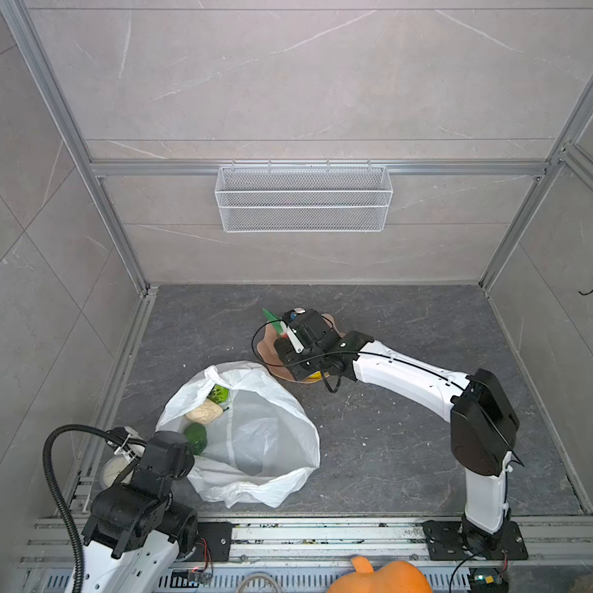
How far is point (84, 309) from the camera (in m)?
0.943
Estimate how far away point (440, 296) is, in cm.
120.9
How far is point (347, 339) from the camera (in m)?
0.651
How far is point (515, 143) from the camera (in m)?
0.909
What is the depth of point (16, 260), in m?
0.721
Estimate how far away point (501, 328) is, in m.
1.175
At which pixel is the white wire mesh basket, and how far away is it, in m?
(312, 203), 0.898 m
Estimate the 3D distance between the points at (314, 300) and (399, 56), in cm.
67.7
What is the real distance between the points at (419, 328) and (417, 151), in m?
0.504
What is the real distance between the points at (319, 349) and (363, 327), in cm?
47.5
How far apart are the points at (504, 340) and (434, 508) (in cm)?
60.6
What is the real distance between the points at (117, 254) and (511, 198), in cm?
117.0
